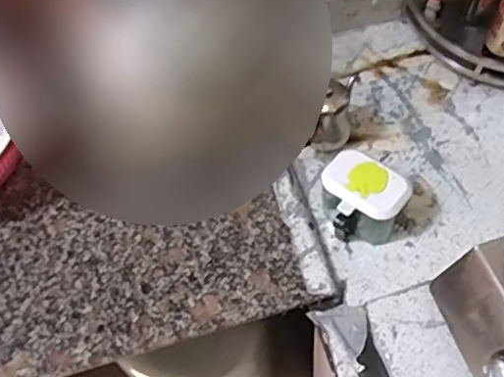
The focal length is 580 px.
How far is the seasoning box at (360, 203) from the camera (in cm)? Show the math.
Opposite edges: (321, 172), (402, 210)
Physical size ≈ 12.3 cm
Size in pixels = √((402 - 321)² + (210 - 172)²) = 89 px
Distance from the camera = focal length · physical size / size in pixels = 580 · 12.3 / 89 = 80.2 cm
